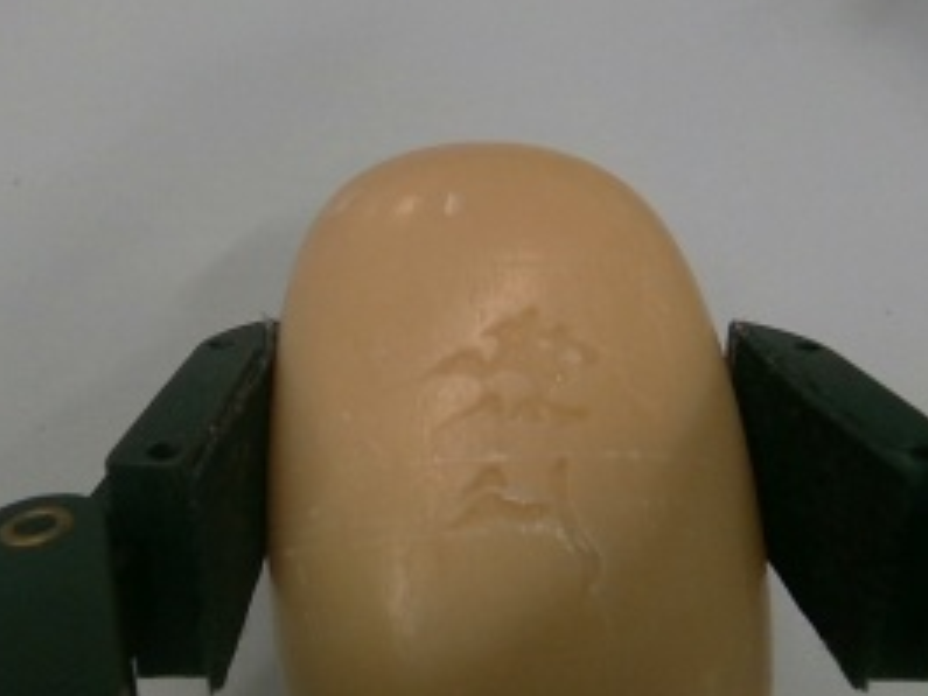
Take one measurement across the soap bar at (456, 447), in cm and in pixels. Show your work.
True size ~ 5.4 cm
Endpoints: (271, 447), (744, 447)
Apparent size = 744 - 271 = 473 px
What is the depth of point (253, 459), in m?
0.084
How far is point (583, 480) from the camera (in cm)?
7.6
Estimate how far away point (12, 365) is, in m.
0.133
